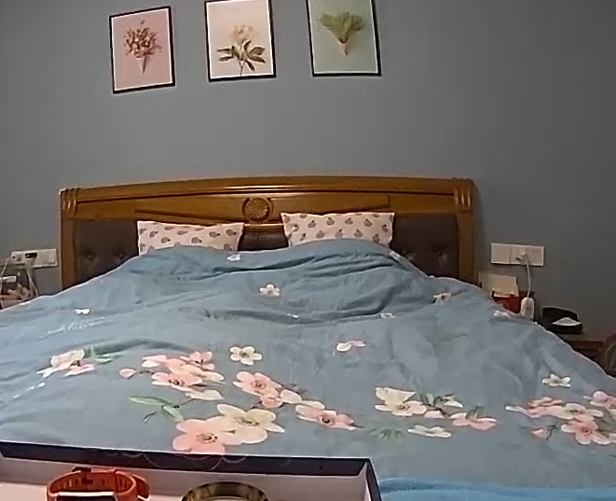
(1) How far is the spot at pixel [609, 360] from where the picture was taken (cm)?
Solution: 234.1 cm
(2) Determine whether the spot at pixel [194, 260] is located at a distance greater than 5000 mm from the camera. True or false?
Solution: false
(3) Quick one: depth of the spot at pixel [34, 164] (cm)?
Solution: 250.8 cm
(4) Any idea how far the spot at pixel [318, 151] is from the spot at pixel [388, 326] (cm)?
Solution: 121.6 cm
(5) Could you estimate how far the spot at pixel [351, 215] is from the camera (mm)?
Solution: 2224 mm
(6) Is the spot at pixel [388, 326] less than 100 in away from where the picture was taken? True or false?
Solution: true
